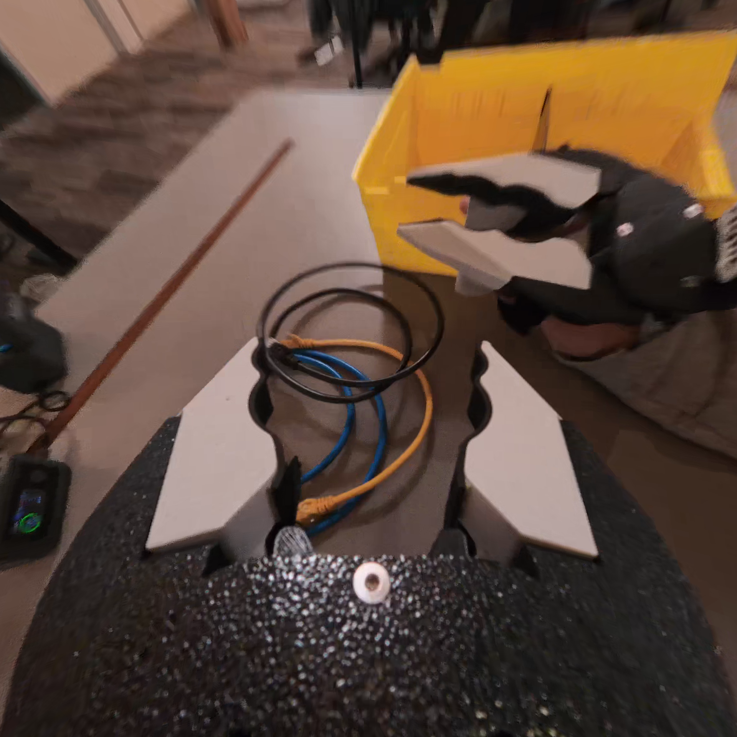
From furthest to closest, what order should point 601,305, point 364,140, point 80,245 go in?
point 80,245 > point 364,140 > point 601,305

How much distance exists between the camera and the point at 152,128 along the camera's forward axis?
2153 millimetres

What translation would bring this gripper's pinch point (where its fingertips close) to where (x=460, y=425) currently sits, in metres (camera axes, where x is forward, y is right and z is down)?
(0.094, 0.073, 0.061)

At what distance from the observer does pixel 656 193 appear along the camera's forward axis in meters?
0.162

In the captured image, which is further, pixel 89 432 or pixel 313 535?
pixel 89 432

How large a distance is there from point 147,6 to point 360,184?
4972 mm

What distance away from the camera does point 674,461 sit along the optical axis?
0.213 meters

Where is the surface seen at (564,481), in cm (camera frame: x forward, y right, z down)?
(7.1, 4.5, 2.6)

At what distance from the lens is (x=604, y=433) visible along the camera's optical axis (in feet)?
0.748

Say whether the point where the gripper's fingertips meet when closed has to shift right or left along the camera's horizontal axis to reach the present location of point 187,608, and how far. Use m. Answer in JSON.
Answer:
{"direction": "left", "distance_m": 0.027}

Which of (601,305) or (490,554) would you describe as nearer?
(490,554)

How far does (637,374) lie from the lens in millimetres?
207

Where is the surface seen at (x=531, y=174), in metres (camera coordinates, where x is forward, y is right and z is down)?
(0.164, 0.087, -0.103)

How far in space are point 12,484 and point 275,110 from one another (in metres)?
0.638

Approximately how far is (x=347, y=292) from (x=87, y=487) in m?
0.290

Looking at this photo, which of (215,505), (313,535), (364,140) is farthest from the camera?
(364,140)

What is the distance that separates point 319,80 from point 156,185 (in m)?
1.322

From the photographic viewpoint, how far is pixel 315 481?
24.2 centimetres

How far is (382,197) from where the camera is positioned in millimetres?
250

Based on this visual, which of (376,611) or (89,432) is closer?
(376,611)

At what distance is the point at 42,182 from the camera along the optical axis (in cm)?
201.8

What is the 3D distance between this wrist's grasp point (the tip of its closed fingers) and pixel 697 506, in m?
0.240

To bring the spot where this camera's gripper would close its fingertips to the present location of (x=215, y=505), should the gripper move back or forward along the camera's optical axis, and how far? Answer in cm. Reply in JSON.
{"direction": "back", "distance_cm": 8.7}

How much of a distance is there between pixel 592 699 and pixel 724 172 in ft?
1.318

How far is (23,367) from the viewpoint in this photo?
0.977ft

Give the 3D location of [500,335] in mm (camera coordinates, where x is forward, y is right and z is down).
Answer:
(279, 119, -30)

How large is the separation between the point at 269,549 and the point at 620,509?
8.5 cm
